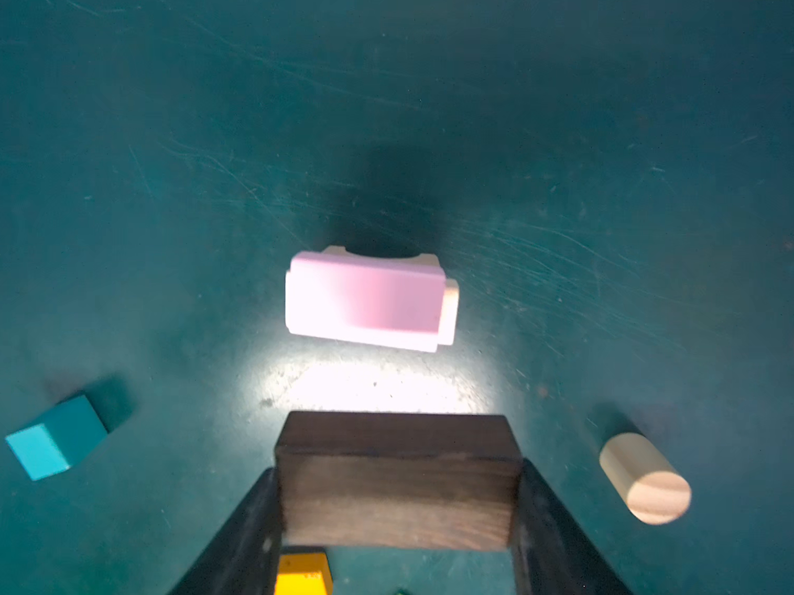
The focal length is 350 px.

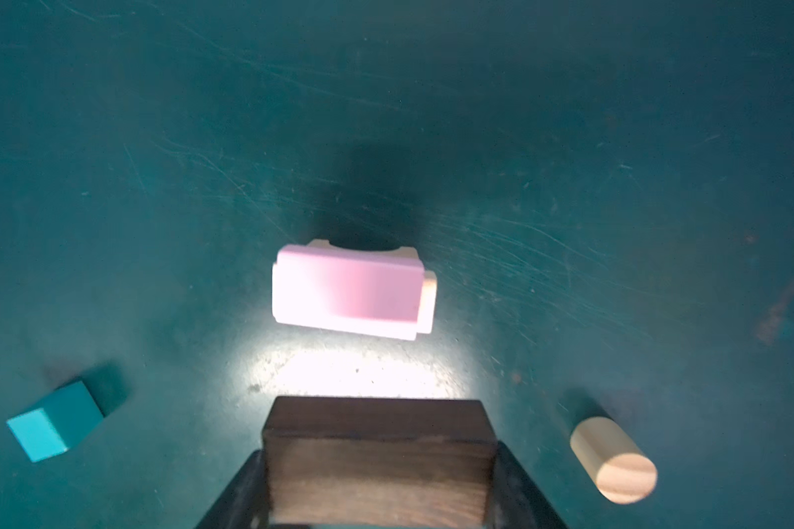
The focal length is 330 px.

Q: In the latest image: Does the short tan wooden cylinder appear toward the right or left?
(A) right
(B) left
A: (A) right
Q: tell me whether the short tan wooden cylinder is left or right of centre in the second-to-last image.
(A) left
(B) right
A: (B) right
